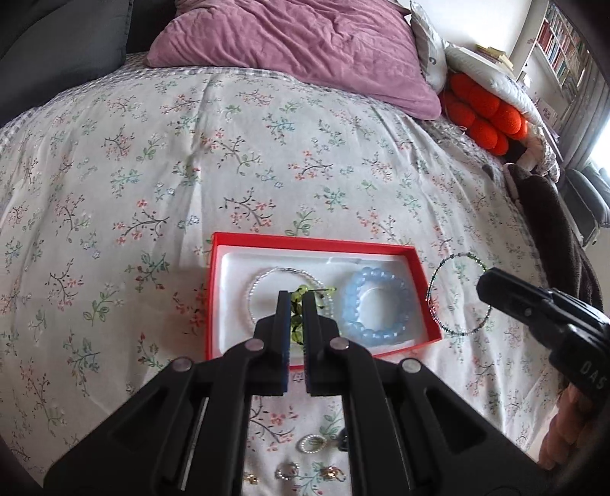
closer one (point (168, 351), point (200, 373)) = point (200, 373)
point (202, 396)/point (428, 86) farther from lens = point (428, 86)
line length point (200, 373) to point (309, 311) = 53 mm
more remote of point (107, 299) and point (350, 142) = point (350, 142)
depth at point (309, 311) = 100 mm
